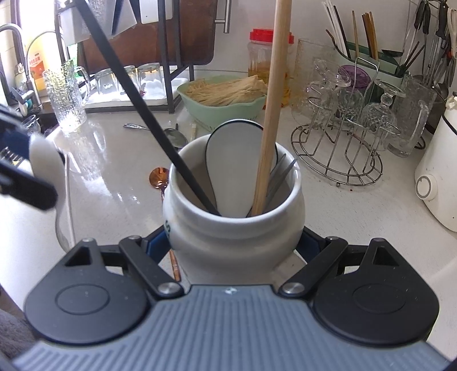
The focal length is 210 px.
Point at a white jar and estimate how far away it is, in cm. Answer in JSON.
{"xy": [218, 250], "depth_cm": 8.0}
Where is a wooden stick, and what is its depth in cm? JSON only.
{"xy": [270, 112], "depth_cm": 8.8}
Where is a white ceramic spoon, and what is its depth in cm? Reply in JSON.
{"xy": [232, 153], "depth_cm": 11.3}
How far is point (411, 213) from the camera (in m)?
0.228
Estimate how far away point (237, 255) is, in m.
0.080
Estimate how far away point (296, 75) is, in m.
0.396
